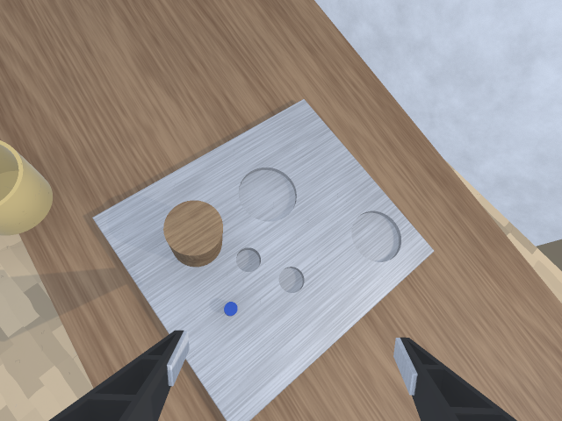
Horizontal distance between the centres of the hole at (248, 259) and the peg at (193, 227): 4.1 centimeters
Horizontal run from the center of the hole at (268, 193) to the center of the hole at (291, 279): 7.3 centimeters
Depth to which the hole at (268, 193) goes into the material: 0.5 centimeters
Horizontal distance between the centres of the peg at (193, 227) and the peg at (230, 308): 5.6 centimeters
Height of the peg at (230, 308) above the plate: 0.9 centimeters
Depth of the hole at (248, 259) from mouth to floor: 0.8 centimeters
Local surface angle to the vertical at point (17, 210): 1 degree
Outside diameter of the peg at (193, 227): 3.8 centimeters
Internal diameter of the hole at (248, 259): 1.9 centimeters
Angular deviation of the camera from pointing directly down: 22 degrees
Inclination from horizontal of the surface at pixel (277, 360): 0 degrees
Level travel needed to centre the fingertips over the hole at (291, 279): 4.9 centimeters
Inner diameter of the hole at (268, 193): 4.9 centimeters
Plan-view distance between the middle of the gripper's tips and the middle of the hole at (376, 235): 12.7 centimeters
